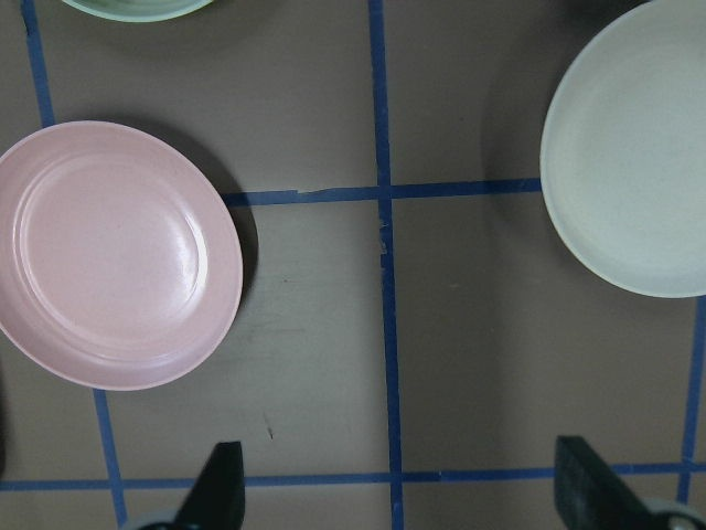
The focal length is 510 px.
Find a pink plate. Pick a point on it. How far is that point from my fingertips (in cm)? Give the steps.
Where the fingertips would meet: at (395, 450), depth ≈ 16.0 cm
Pink plate: at (121, 260), depth ≈ 39.9 cm
Forward = object depth − fingertip depth = 39.9 − 16.0 = 23.9 cm
Right of the fingertips ≈ -19.7 cm
Down from the fingertips ≈ -6.2 cm
Distance = √(forward² + right² + down²) = √(23.9² + (-19.7)² + (-6.2)²) = 31.6 cm
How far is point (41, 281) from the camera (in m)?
0.404
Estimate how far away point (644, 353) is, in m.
0.405
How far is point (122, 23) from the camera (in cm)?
36.0
